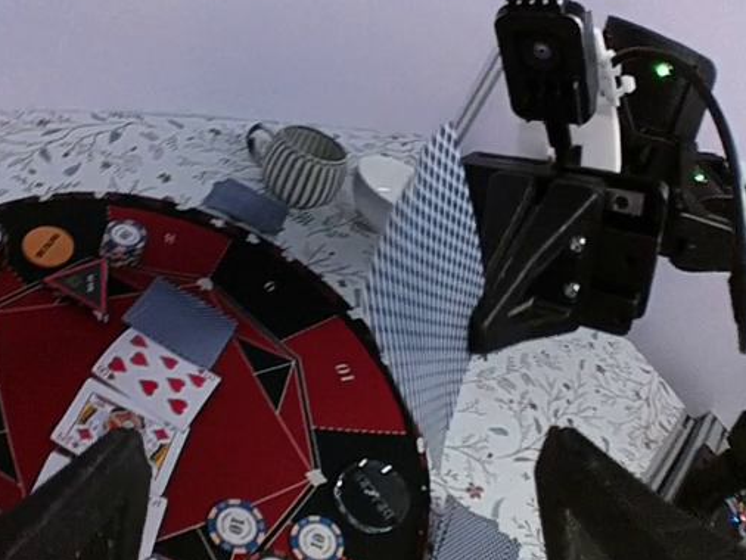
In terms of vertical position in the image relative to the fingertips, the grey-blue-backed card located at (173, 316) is further up.
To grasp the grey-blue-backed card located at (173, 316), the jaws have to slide left.
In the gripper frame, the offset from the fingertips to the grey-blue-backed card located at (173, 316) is 14.3 centimetres left, 17.1 centimetres down and 26.2 centimetres forward.
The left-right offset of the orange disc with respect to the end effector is 26.3 centimetres left.
